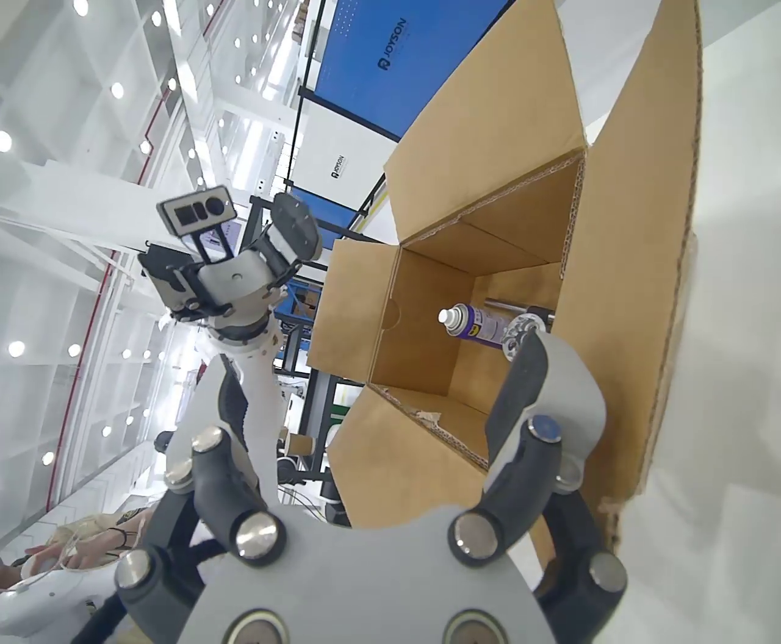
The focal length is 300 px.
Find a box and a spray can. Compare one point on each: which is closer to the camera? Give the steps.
Box: pixel (505, 207), depth ≈ 27.3 cm
Spray can: pixel (467, 322), depth ≈ 36.2 cm
Comparison: 27.3 < 36.2
Answer: box
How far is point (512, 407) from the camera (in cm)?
8.3
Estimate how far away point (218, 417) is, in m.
0.084
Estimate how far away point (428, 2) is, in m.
1.736
